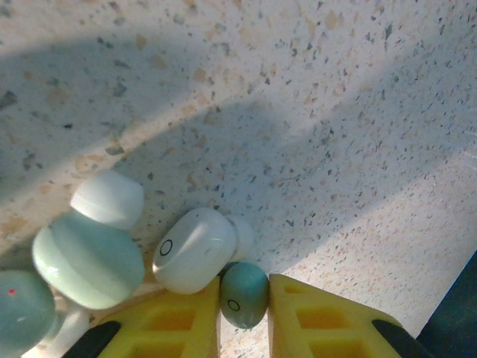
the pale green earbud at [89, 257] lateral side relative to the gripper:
left
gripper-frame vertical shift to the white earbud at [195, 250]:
2.9 centimeters up
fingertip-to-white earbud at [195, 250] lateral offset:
1.1 centimeters left
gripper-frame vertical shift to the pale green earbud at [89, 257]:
3.8 centimeters up
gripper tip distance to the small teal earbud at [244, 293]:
1.1 centimeters
